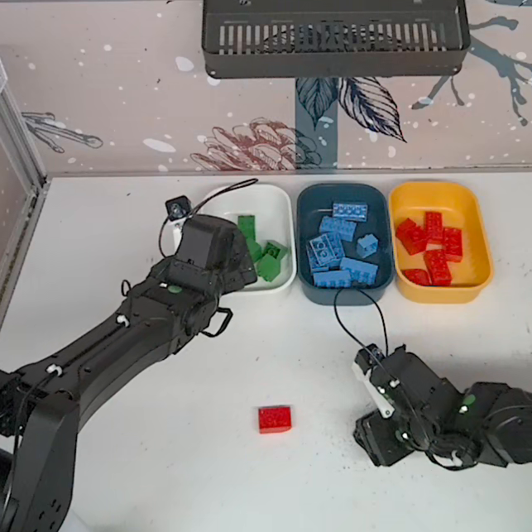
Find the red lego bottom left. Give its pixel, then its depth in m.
(273, 419), 0.893 m
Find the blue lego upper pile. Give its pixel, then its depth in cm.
(359, 213), 115.1 cm
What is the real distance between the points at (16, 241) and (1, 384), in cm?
80.3
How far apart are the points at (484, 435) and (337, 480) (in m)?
0.307
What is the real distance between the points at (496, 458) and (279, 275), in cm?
52.7
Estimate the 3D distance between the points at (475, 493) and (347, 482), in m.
0.176
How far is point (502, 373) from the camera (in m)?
0.957
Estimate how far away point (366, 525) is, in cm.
82.2
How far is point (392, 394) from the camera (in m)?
0.705
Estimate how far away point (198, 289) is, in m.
0.701
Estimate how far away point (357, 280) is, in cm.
105.3
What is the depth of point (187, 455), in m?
0.874
